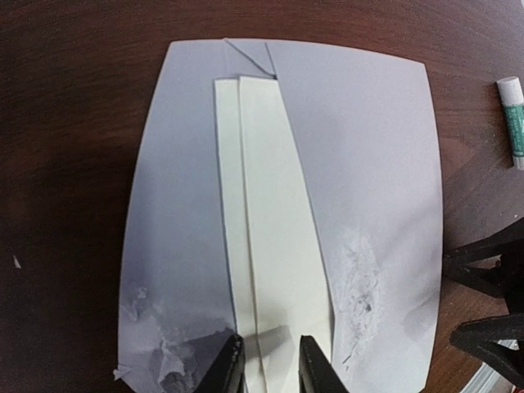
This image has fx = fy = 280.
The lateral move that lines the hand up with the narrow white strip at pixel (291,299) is 7 millimetres right.
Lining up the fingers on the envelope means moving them 36 millimetres right and 80 millimetres up.
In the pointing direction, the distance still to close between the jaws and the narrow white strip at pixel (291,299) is 13 millimetres.
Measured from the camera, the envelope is 107 millimetres away.
